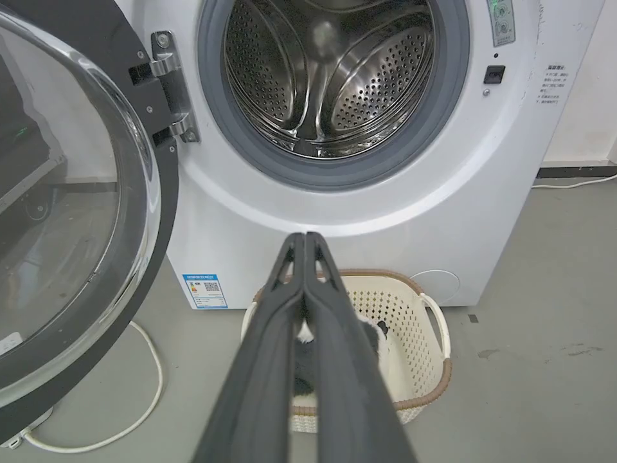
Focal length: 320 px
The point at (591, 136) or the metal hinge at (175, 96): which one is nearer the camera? The metal hinge at (175, 96).
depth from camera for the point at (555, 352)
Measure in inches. 23.2 inches.
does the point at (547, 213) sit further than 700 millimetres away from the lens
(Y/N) Y.
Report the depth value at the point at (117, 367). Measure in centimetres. 62.8 centimetres.
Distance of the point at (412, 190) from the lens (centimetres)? 48.7 centimetres.
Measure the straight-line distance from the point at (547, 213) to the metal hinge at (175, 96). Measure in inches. 40.3 inches.
